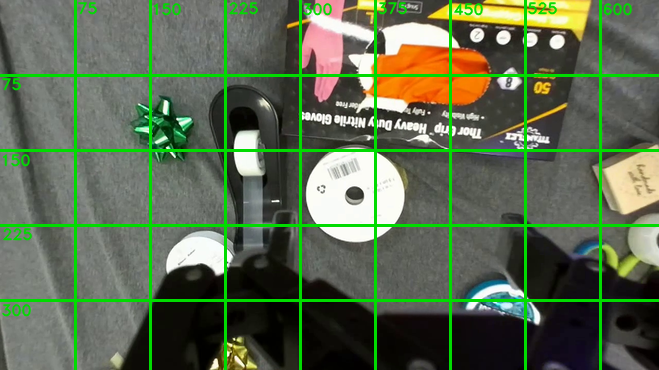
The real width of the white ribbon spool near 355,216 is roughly 0.102 m.
